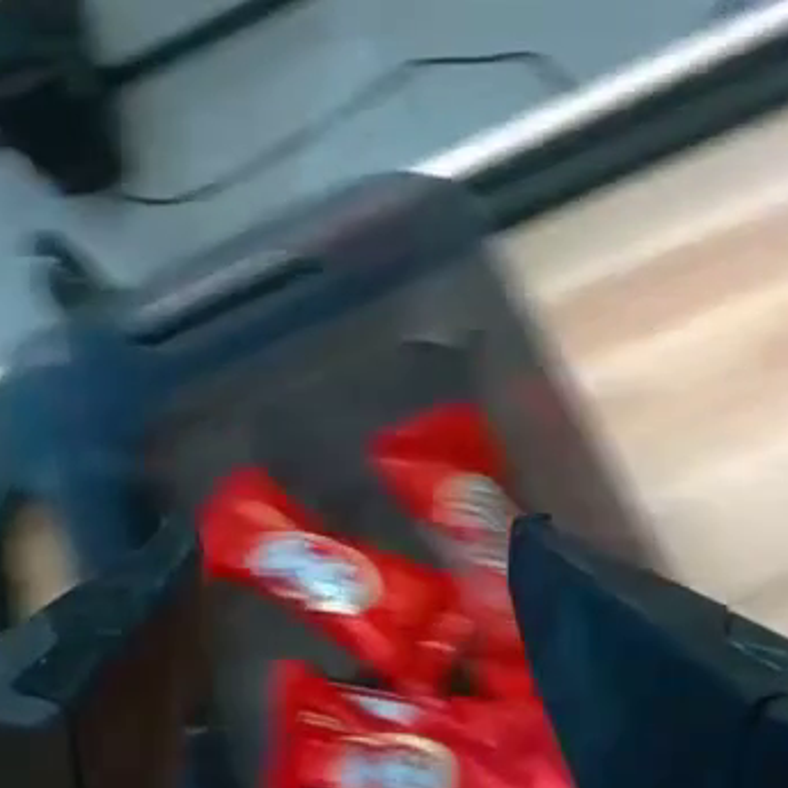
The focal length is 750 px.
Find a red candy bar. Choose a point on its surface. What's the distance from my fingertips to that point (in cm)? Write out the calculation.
Where the fingertips would meet: pixel (361, 549), depth ≈ 11.0 cm
Red candy bar: pixel (365, 594), depth ≈ 21.7 cm
Ahead = object depth - fingertip depth = 21.7 - 11.0 = 10.7 cm
Right of the fingertips ≈ 1.1 cm
Down from the fingertips ≈ 3.2 cm
Distance = √(ahead² + right² + down²) = √(10.7² + 1.1² + 3.2²) = 11.2 cm
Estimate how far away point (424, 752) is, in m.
0.20
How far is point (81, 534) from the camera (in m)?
0.23
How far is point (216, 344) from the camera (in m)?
0.24
